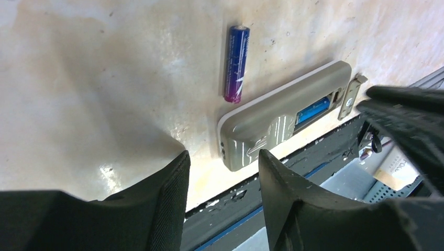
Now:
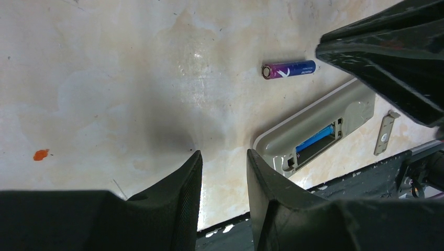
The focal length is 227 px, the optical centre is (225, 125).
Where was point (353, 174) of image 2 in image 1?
[316, 141]
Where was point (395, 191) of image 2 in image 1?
[356, 146]
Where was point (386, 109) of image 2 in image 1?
[354, 73]
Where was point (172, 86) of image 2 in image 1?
[56, 106]
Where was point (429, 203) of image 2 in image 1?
on the gripper
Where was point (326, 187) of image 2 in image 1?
[287, 160]
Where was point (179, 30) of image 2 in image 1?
[35, 25]
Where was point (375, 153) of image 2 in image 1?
[339, 118]
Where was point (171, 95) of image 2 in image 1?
[60, 117]
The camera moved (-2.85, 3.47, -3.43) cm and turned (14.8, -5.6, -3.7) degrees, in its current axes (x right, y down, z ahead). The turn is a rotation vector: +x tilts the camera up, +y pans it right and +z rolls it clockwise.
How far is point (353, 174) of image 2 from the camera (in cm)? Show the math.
Same point in image 1: (316, 141)
Lens distortion: small
Without the rotation = (316, 141) rotated by (-14.8, 5.6, 3.7) degrees = (346, 212)
Shift in y = 212 − 174 = 38 px
Pixels from centre = 212 − 125 = 87 px
Depth = (focal length × move down − pixels from centre × move ahead) ÷ shift = (227 × 3.47 − 87 × (-3.43)) ÷ 38 = (787.69 − (-298.41)) ÷ 38 = 1086.1 ÷ 38 = 28.6 cm
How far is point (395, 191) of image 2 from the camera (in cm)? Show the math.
Same point in image 1: (356, 146)
Lens distortion: small
Without the rotation = (356, 146) rotated by (-14.8, 5.6, 3.7) degrees = (394, 222)
Shift in y = 222 − 191 = 31 px
Pixels from centre = 222 − 125 = 97 px
Depth = (focal length × move down − pixels from centre × move ahead) ÷ shift = (227 × 3.47 − 97 × (-3.43)) ÷ 31 = (787.69 − (-332.71)) ÷ 31 = 1120.4 ÷ 31 = 36.1 cm
